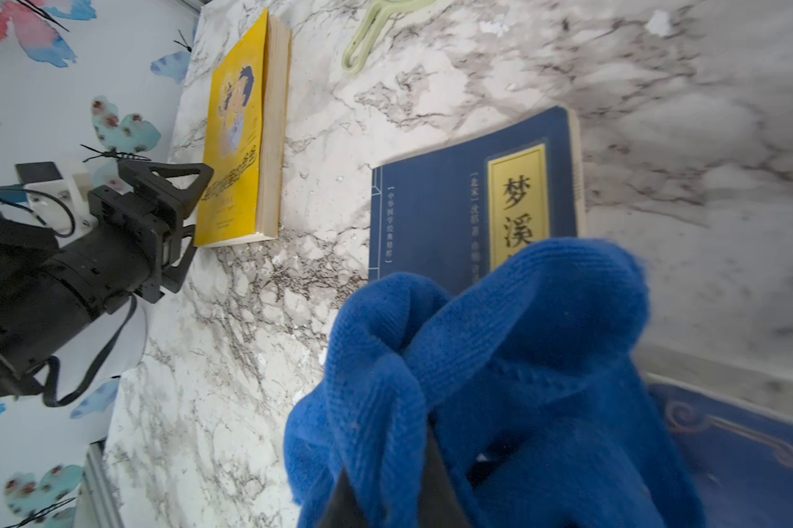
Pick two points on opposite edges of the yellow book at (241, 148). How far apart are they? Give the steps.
Physical size ≈ 21.8 cm
Edges: (235, 243), (250, 28)
Size in the image = √((250 − 235)² + (243 − 28)²) = 216 px
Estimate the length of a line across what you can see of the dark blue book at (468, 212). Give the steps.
Physical size ≈ 13.3 cm
Edges: (370, 246), (581, 175)
Size in the image = √((581 − 370)² + (246 − 175)²) = 223 px
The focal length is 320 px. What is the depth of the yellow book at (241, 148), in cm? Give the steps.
Depth = focal length × physical size ÷ size in the image = 320 × 21.8 ÷ 216 = 32.3 cm
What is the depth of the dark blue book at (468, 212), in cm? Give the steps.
Depth = focal length × physical size ÷ size in the image = 320 × 13.3 ÷ 223 = 19.1 cm
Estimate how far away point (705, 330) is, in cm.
12.7
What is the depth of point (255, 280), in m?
0.320
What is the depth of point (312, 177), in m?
0.288
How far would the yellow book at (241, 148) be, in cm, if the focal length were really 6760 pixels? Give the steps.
Depth = focal length × physical size ÷ size in the image = 6760 × 21.8 ÷ 216 = 682.3 cm
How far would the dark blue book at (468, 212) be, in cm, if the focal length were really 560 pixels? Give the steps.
Depth = focal length × physical size ÷ size in the image = 560 × 13.3 ÷ 223 = 33.4 cm
